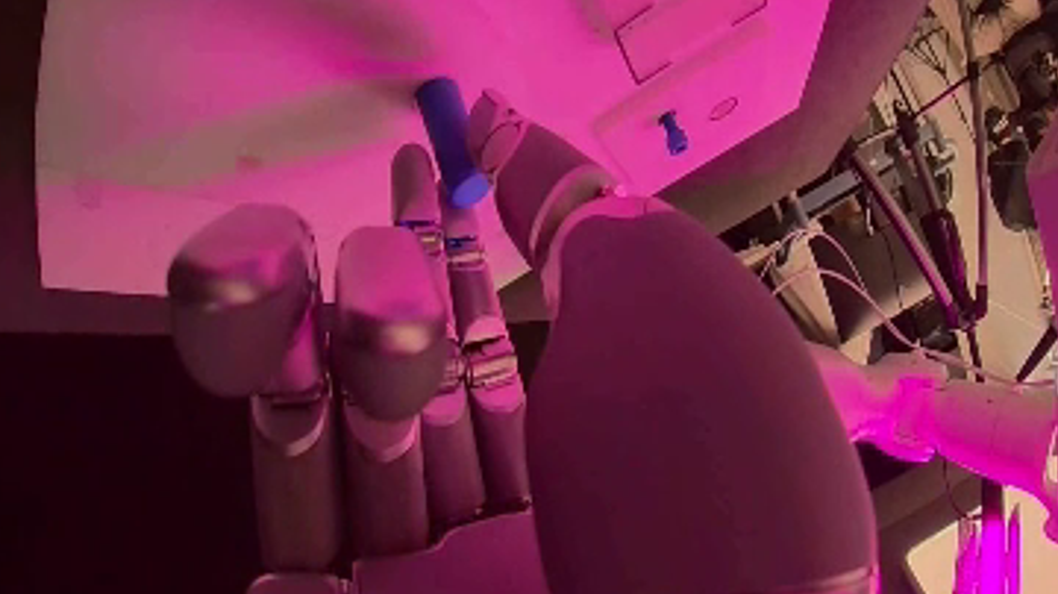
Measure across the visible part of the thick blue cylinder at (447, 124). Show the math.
Actual size ≈ 4.0 cm
Edge pixels: (434, 81), (472, 202)
Apparent size = sqrt((472 - 434)^2 + (202 - 81)^2) = 127 px
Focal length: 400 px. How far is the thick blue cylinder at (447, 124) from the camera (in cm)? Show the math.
Depth = focal length * actual size / apparent size = 400 * 4.0 / 127 = 12.6 cm
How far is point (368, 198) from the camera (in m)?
0.19
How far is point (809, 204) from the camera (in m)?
1.19
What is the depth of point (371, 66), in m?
0.12
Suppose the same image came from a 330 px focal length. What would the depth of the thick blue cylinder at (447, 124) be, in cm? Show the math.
Depth = focal length * actual size / apparent size = 330 * 4.0 / 127 = 10.4 cm
